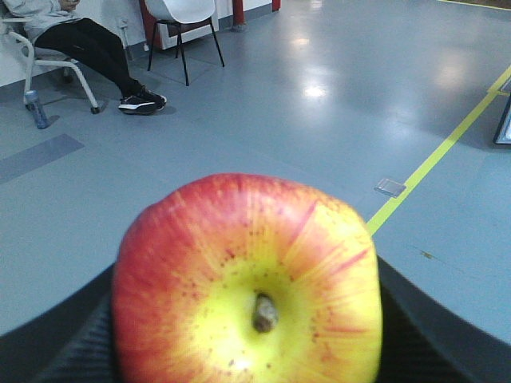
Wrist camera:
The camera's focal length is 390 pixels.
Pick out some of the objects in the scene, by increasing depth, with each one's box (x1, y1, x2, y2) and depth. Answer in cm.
- plastic water bottle: [25, 90, 50, 129]; 253.0 cm
- white chair: [0, 1, 101, 114]; 257.9 cm

